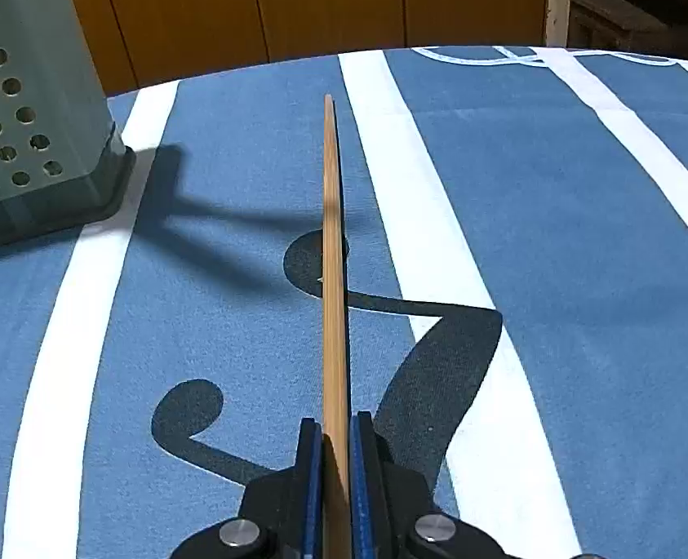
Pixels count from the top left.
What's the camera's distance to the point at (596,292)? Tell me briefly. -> Approximately 15.8 cm.
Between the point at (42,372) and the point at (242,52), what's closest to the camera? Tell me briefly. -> The point at (42,372), it seems.
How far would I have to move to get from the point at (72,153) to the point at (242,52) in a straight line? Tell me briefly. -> It comes to 123.7 cm.
